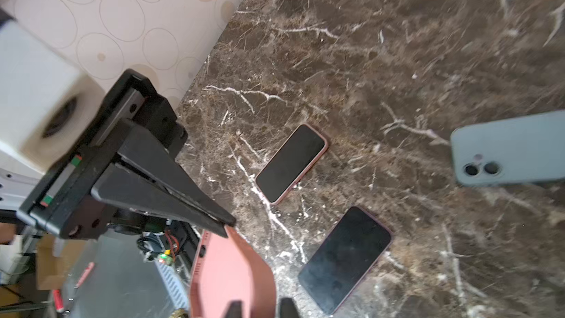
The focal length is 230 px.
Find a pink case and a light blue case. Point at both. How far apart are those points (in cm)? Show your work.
Pink case: pixel (320, 135), depth ≈ 41.5 cm
Light blue case: pixel (511, 147), depth ≈ 27.6 cm
Difference in the image plane ≈ 19.6 cm
Depth difference = 41.5 − 27.6 = 13.9 cm
Distance = √(difference in the image plane² + depth difference²) = √(19.6² + 13.9²) = 24.0 cm
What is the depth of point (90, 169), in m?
0.13
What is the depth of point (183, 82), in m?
0.77
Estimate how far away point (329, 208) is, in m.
0.38
